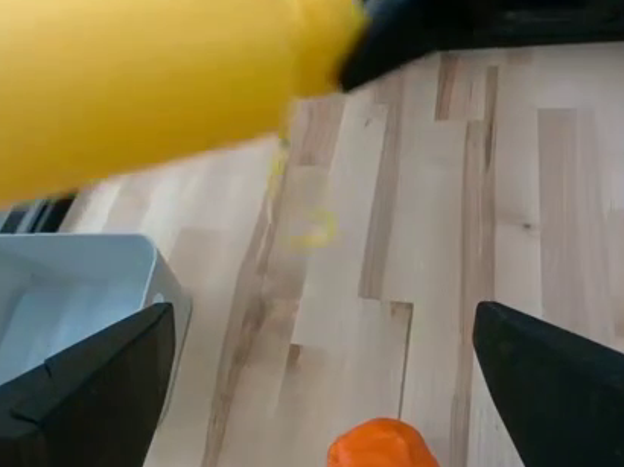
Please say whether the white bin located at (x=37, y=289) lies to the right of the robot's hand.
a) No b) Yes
a
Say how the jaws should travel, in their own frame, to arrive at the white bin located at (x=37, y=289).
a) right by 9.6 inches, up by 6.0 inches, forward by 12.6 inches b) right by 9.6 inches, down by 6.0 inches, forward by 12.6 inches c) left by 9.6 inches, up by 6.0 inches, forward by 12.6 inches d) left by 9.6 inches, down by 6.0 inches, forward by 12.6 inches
d
